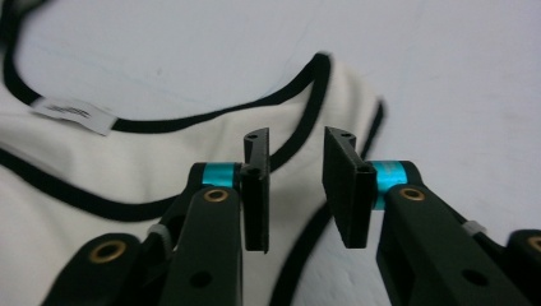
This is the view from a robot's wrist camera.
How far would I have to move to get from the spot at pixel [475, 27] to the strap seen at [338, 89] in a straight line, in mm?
My estimate is 120 mm.

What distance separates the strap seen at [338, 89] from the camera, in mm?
Roughly 165 mm.

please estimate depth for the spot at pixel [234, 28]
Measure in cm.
It's about 19.6 cm away.

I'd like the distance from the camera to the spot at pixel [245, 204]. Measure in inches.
Approximately 3.1 in.

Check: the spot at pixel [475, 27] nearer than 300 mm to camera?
yep

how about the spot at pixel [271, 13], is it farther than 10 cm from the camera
yep

